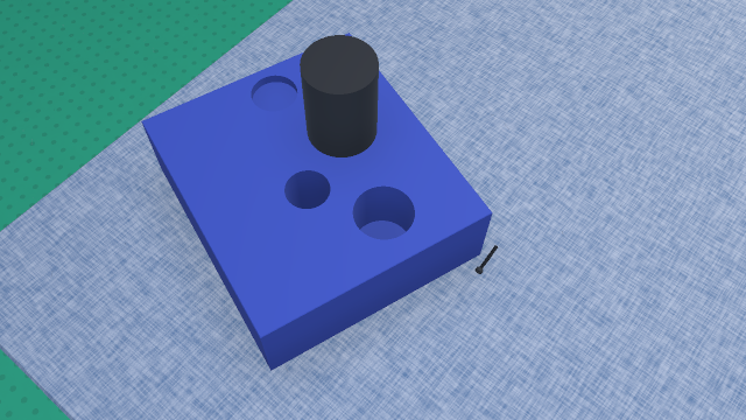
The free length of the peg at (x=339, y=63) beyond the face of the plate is 6.7 cm.
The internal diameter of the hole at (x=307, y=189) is 3.1 cm.
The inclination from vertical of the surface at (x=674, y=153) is 90 deg.
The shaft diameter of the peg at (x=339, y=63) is 5.0 cm.
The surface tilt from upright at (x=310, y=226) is 90 deg.
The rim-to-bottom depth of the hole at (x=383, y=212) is 4.6 cm.
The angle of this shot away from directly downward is 31 deg.
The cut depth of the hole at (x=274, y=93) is 0.7 cm.
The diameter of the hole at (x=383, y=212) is 4.2 cm.
